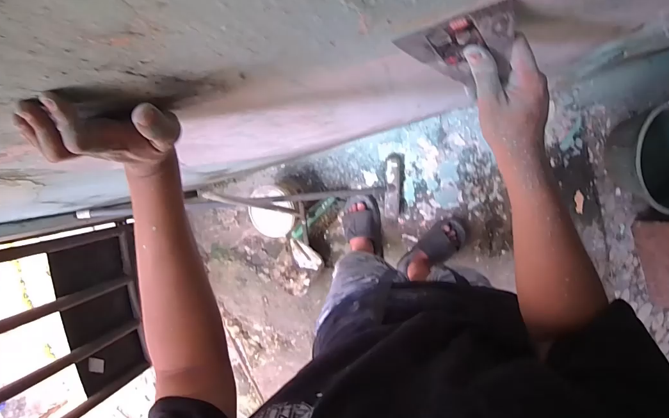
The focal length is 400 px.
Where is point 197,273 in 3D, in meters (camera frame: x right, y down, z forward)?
(-0.133, 0.067, 0.366)

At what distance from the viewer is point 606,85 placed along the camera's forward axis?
3.784 ft

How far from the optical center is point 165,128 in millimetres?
252

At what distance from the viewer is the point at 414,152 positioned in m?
1.384

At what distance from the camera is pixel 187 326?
1.155 ft

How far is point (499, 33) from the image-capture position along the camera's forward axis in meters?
0.257

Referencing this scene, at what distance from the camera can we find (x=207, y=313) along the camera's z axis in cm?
37.5

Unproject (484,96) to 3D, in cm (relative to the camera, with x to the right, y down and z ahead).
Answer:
(12.3, -9.1, 29.7)

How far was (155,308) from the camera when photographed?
35.3 centimetres

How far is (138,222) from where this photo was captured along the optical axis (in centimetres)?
33.9

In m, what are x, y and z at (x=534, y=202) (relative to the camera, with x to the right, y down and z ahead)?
(0.179, -0.001, 0.324)

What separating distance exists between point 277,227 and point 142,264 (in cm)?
110.0

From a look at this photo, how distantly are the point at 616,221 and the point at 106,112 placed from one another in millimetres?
1584

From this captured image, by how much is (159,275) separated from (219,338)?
0.097 metres

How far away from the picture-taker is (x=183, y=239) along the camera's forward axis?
13.70 inches
